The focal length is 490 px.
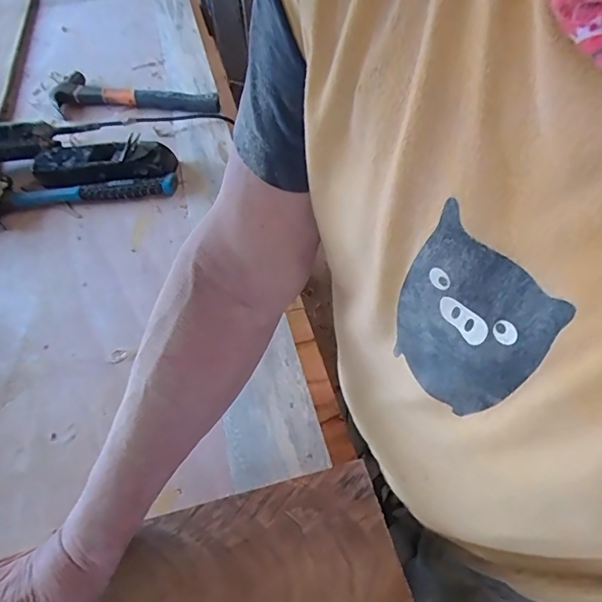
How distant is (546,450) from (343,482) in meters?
0.230

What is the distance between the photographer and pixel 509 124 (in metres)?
0.169

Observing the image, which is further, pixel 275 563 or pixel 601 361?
pixel 275 563

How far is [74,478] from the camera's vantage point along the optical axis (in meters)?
0.453

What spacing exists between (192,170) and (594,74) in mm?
683

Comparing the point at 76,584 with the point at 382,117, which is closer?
the point at 382,117

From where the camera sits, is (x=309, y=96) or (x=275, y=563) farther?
(x=275, y=563)

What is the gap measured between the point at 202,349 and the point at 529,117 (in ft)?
0.838

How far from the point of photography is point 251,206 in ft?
0.996

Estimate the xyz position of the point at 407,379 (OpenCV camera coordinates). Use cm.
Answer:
(6.3, 4.7, 28.9)

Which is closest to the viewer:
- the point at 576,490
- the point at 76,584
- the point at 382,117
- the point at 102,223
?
the point at 382,117

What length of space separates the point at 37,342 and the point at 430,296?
1.609ft

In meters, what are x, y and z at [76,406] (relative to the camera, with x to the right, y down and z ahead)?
(-0.230, 0.108, 0.500)

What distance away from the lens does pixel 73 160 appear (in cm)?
72.7

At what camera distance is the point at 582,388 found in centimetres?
19.5

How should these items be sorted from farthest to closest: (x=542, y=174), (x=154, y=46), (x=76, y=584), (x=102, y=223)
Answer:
(x=154, y=46)
(x=102, y=223)
(x=76, y=584)
(x=542, y=174)

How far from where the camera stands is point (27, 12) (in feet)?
4.107

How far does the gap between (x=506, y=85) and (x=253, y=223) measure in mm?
179

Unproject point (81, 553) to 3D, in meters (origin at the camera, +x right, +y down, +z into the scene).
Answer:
(-0.154, 0.178, 0.343)

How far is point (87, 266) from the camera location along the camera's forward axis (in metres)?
0.640

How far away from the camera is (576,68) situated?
0.144 m

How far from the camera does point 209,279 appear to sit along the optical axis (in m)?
0.344

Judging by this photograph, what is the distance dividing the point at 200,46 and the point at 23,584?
1045 mm
